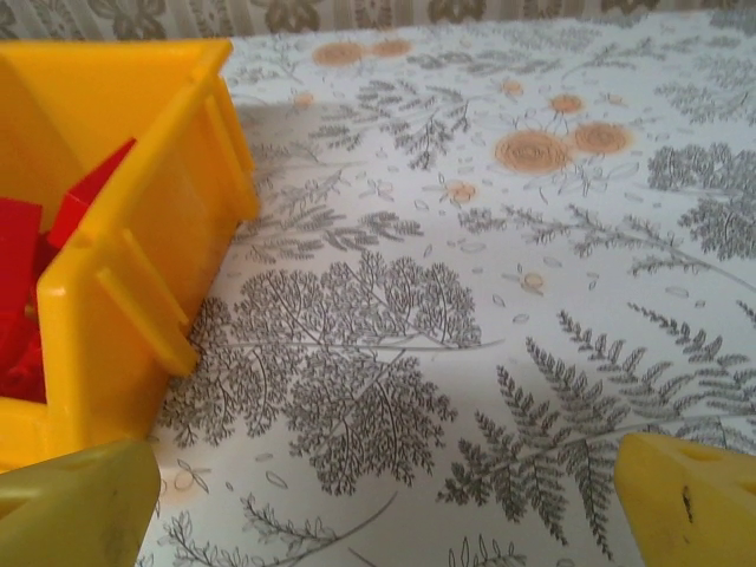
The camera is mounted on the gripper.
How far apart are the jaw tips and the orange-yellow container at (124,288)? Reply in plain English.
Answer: About 95 millimetres.
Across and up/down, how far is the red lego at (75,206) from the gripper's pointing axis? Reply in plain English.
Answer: It's 119 millimetres to the left and 24 millimetres up.
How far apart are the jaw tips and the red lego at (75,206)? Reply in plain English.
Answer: About 160 millimetres.
